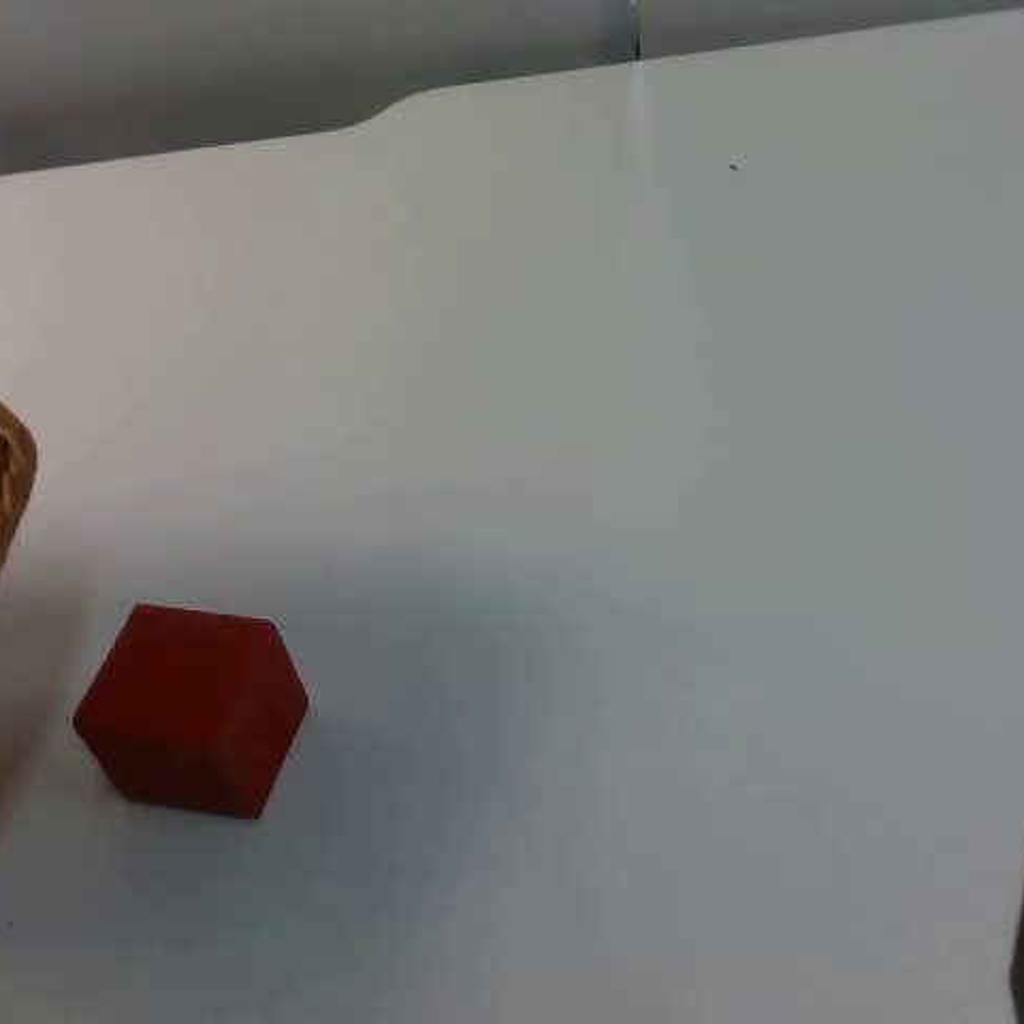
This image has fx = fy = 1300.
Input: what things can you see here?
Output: red cube, edge of a brown woven-looking object, white surface
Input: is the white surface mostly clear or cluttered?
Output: it's mostly clear.
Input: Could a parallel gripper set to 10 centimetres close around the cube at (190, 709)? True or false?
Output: true
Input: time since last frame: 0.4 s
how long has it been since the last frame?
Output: it's been 0.4 seconds since the last frame.
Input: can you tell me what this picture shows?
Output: a red cube sits on a pale surface, with the edge of a brown woven-looking object poking in at the left.
